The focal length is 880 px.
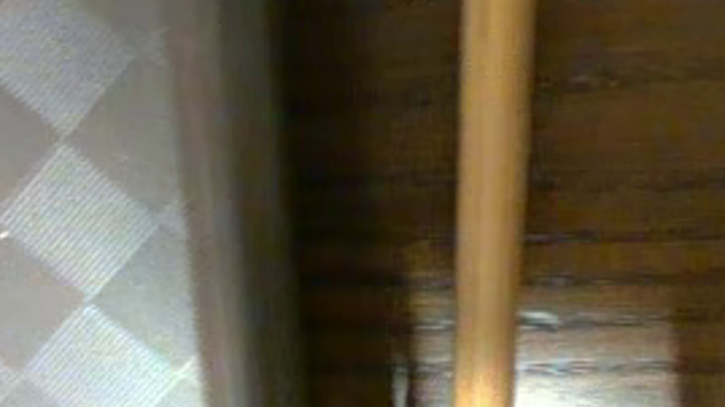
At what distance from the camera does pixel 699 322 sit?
0.310 feet

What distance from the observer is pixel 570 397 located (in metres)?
0.10

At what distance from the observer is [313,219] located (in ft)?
0.33

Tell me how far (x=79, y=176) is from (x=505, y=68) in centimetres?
4.7

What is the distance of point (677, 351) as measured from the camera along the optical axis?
9.6cm

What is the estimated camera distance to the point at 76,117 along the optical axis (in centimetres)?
10.1

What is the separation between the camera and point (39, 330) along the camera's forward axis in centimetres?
10.8

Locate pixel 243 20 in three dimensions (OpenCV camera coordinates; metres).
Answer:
(-0.011, -0.019, 0.095)

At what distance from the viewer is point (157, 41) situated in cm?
9.7

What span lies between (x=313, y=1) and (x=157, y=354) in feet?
0.14

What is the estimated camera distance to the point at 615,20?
0.09 metres

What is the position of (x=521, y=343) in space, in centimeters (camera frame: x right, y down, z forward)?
(1.8, 1.6, 9.9)

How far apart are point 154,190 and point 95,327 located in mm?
18

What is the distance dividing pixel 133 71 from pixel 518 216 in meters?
0.04

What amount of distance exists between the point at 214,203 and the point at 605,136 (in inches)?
1.69

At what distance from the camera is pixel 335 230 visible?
0.10 metres

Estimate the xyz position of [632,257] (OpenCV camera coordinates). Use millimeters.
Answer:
(30, 6, 94)

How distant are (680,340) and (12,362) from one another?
77 mm
